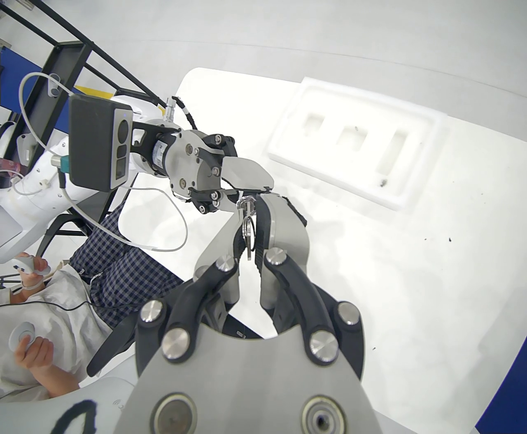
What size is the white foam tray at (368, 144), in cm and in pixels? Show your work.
Real size ≈ 31.8 cm
Edge pixels: (287, 107), (427, 165)
Size in the image = √((427 - 287)² + (165 - 107)²) = 152 px
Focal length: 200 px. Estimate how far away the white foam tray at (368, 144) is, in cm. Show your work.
Depth = focal length × real size / size in the image = 200 × 31.8 / 152 = 41.8 cm
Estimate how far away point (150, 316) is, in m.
0.07
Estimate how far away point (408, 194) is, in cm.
35.5
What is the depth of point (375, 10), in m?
1.08
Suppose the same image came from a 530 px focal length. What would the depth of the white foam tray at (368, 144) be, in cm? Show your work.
Depth = focal length × real size / size in the image = 530 × 31.8 / 152 = 110.9 cm
